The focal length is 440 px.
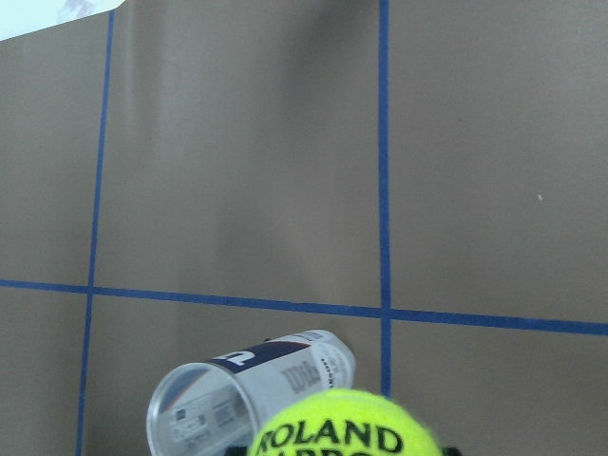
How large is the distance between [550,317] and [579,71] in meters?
0.216

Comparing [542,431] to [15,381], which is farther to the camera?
[15,381]

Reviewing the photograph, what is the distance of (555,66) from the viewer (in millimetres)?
390

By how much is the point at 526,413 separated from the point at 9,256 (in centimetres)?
71.1

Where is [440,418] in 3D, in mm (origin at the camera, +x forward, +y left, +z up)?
(398, -124, -175)

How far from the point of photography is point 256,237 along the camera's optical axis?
1.626 ft

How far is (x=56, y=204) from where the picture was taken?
634mm

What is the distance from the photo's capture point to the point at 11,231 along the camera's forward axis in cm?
66.9

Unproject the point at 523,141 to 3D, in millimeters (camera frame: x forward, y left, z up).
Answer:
(394, -198, 77)

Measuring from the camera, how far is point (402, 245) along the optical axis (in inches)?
16.85

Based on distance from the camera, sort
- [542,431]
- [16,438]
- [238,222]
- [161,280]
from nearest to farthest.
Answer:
[542,431], [238,222], [161,280], [16,438]

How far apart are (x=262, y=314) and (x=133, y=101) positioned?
13.55 inches

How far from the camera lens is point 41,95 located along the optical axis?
67.4cm

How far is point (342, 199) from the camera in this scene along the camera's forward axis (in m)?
0.458

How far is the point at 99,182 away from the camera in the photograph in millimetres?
605

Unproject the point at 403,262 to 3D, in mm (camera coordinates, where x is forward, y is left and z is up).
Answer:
(426, -96, -35)

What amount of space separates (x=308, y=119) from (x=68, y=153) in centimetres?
37.8

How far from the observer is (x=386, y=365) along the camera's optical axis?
0.422m

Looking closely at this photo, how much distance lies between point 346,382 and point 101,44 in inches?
22.62

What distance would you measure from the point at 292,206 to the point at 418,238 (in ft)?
0.462

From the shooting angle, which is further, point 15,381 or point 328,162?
point 15,381

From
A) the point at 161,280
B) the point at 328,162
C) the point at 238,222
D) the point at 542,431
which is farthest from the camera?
the point at 161,280

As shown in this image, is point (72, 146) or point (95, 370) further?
point (72, 146)
